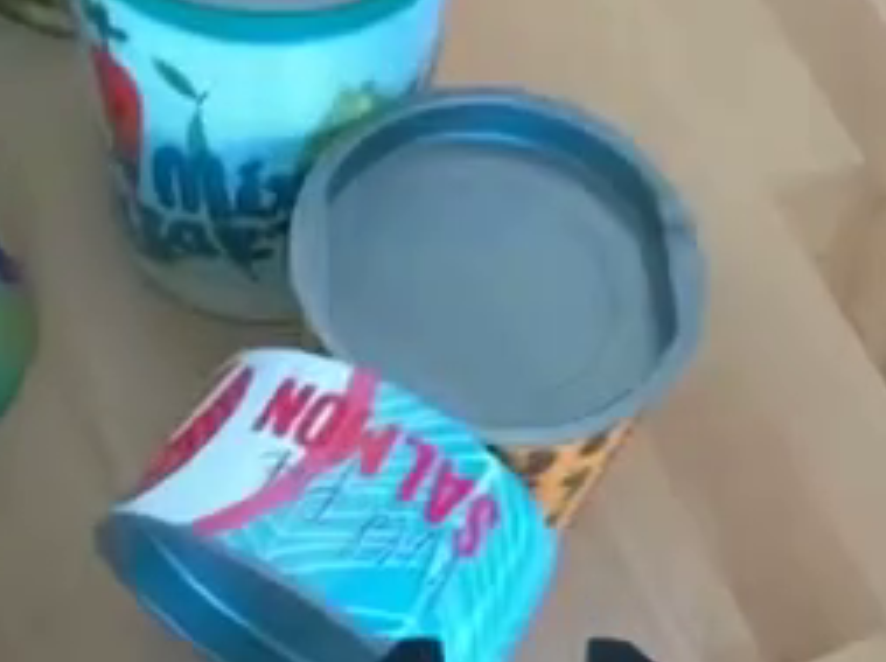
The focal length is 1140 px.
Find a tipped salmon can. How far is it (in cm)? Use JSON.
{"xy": [334, 551], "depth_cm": 15.0}
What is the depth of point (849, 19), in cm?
48.7
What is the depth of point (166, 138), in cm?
18.7
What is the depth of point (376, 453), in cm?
15.6
